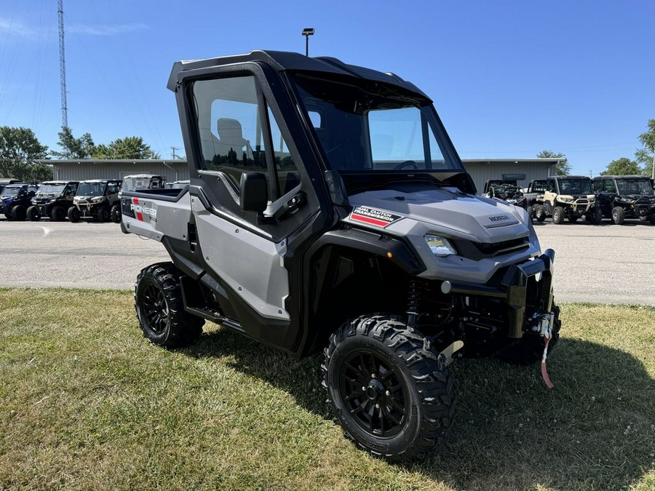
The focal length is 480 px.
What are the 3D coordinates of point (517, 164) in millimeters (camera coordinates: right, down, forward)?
(14156, -6009, 35594)

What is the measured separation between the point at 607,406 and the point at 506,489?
53.6 inches

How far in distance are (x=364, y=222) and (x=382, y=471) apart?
1.43 m

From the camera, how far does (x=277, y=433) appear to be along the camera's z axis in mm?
3148

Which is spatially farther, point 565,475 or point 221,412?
point 221,412

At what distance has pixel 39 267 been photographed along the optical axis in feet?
31.0

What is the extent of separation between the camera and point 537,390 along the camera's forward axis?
372 centimetres

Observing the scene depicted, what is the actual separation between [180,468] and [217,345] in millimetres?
1985

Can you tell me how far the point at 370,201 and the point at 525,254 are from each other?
1090mm

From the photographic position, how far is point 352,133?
3.38 metres

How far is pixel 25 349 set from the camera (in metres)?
4.58

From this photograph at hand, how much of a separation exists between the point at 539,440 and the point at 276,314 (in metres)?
1.88

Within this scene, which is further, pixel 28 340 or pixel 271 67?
pixel 28 340

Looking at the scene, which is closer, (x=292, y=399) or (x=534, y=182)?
(x=292, y=399)

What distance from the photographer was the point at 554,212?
20859 mm

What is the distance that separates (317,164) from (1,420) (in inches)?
110

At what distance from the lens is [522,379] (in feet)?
12.8

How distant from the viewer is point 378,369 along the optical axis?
9.43 feet

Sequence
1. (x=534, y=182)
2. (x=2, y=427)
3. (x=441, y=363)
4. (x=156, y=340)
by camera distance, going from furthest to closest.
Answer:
(x=534, y=182) → (x=156, y=340) → (x=2, y=427) → (x=441, y=363)

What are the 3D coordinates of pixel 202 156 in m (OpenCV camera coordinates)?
(-0.98, -0.70, 3.75)

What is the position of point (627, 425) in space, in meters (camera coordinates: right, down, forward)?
(2.00, 1.20, 3.20)

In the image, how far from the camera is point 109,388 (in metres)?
3.79

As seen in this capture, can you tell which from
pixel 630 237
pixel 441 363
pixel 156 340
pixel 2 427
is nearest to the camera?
pixel 441 363
